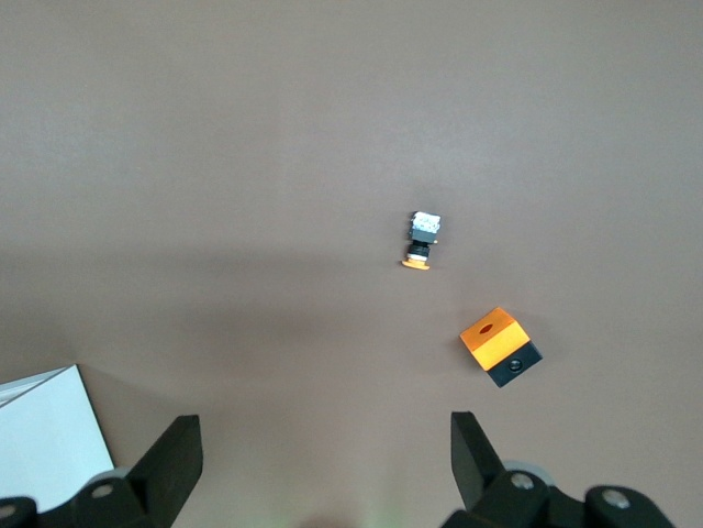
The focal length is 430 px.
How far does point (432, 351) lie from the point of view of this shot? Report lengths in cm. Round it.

~63 centimeters

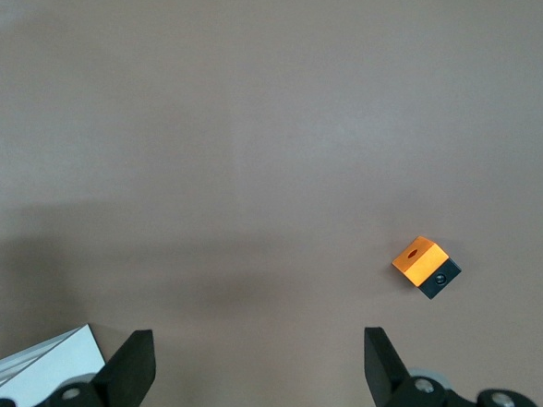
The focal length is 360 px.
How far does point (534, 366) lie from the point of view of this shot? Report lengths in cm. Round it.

~65 centimeters

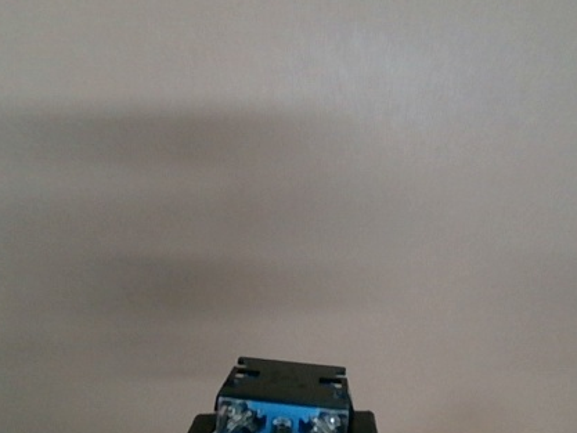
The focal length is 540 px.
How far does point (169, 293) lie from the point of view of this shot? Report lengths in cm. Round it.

~34 centimeters

